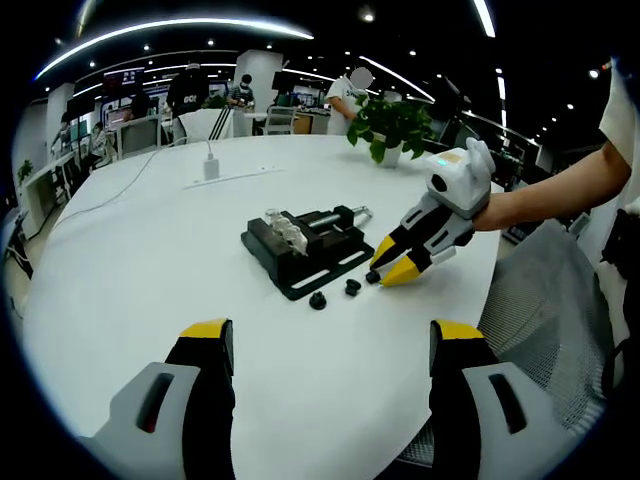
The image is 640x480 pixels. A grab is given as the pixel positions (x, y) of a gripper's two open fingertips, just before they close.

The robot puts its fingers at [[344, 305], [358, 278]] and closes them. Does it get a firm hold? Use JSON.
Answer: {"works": true}

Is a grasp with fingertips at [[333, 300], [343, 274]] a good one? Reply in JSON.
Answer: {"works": false, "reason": "slips"}

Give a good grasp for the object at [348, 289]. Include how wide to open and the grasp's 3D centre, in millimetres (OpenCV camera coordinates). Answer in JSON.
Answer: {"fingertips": [[345, 304], [353, 277]], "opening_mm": 46, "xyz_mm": [25, 66, 240]}

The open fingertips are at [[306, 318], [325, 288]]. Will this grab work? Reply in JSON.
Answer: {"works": true}

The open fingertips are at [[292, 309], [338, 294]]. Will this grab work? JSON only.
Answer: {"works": true}

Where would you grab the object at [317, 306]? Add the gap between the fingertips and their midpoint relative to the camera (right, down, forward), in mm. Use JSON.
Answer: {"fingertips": [[304, 312], [328, 293]], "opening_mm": 38, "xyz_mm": [-12, 75, 219]}

